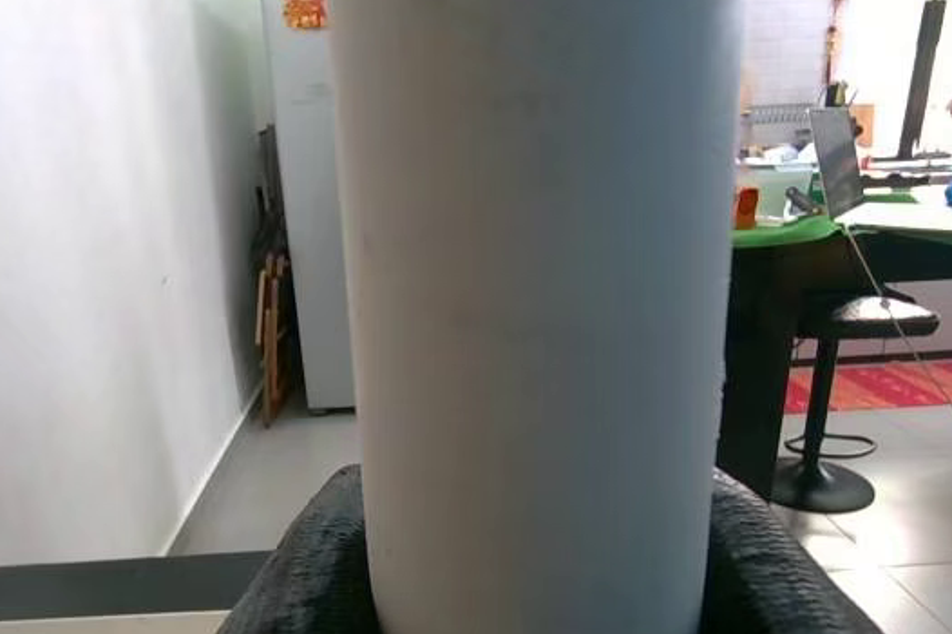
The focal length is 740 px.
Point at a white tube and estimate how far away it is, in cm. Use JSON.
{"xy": [536, 118], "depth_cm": 5.2}
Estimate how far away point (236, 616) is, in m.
0.064
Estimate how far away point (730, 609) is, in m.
0.064
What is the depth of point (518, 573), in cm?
5.9
